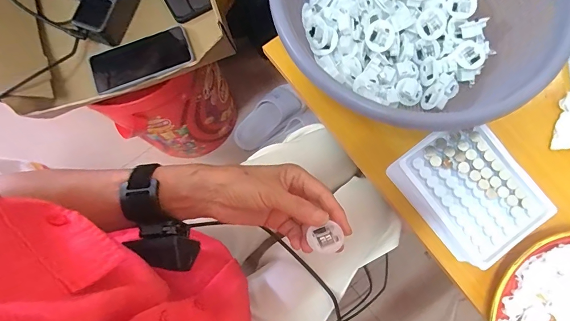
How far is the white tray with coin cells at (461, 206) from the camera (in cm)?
37.4
